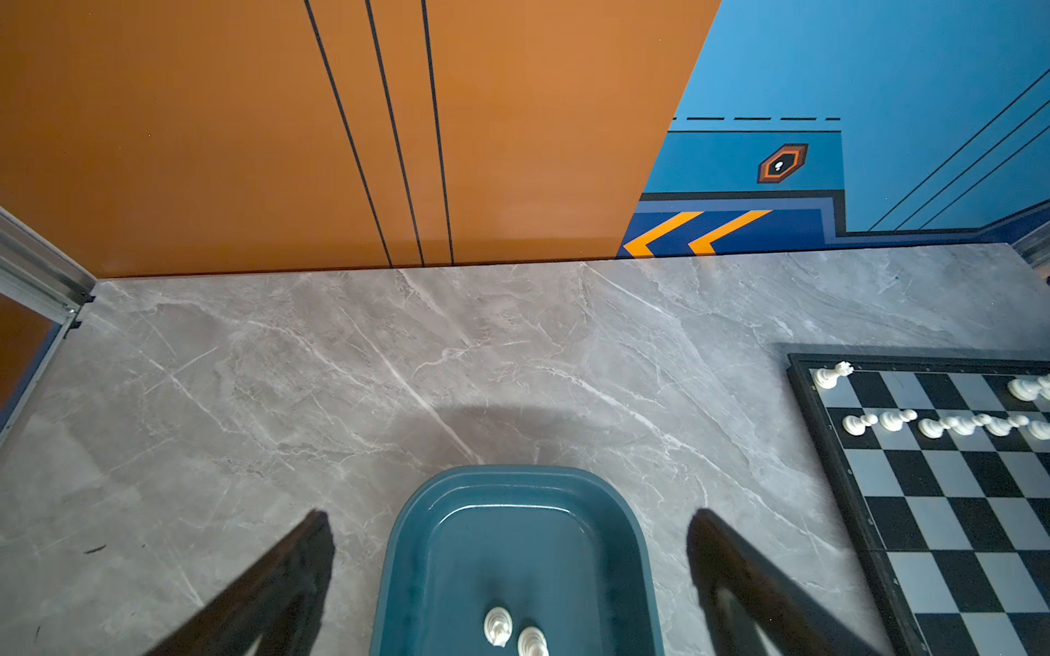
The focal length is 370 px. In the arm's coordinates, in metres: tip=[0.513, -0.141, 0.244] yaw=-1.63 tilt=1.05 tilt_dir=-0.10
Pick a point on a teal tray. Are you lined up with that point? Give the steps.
Teal tray: at (526, 540)
Going straight down, the gripper lands at: (487, 565)
Offset right in the picture ≈ 0.030 m
Offset up in the picture ≈ 0.015 m
Picture right, in the arm's axes = (cos(yaw), sin(yaw)) = (cos(-1.63), sin(-1.63)) = (-0.059, -0.998)
Picture up, in the arm's axes = (-sin(yaw), cos(yaw)) = (0.998, -0.059)
Move = offset right * picture right + offset up * picture up = 0.030 * (-0.059, -0.998) + 0.015 * (0.998, -0.059) = (0.013, -0.031) m
New position = tip + move = (0.513, -0.141) + (0.013, -0.031) = (0.526, -0.172) m
Length of the move = sqrt(0.013^2 + (-0.031)^2) = 0.034 m
Lined up (within 0.02 m)? 0.034 >= 0.02, so no
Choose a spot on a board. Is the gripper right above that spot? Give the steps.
Board: at (942, 504)
Going straight down, the gripper lands at: (487, 565)
Offset right in the picture ≈ 0.369 m
Offset up in the picture ≈ 0.038 m
Picture right, in the arm's axes = (cos(yaw), sin(yaw)) = (cos(-1.63), sin(-1.63)) = (-0.059, -0.998)
Picture up, in the arm's axes = (-sin(yaw), cos(yaw)) = (0.998, -0.059)
Move = offset right * picture right + offset up * picture up = 0.369 * (-0.059, -0.998) + 0.038 * (0.998, -0.059) = (0.016, -0.371) m
New position = tip + move = (0.513, -0.141) + (0.016, -0.371) = (0.529, -0.512) m
Length of the move = sqrt(0.016^2 + (-0.371)^2) = 0.371 m
Lined up (within 0.02 m)? 0.371 >= 0.02, so no
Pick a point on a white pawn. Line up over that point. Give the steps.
White pawn: at (826, 376)
Going straight down, the gripper lands at: (487, 565)
Offset right in the picture ≈ 0.315 m
Offset up in the picture ≈ 0.139 m
Picture right, in the arm's axes = (cos(yaw), sin(yaw)) = (cos(-1.63), sin(-1.63)) = (-0.059, -0.998)
Picture up, in the arm's axes = (-sin(yaw), cos(yaw)) = (0.998, -0.059)
Move = offset right * picture right + offset up * picture up = 0.315 * (-0.059, -0.998) + 0.139 * (0.998, -0.059) = (0.120, -0.323) m
New position = tip + move = (0.513, -0.141) + (0.120, -0.323) = (0.633, -0.464) m
Length of the move = sqrt(0.120^2 + (-0.323)^2) = 0.345 m
Lined up already (within 0.02 m)? 0.345 >= 0.02, so no
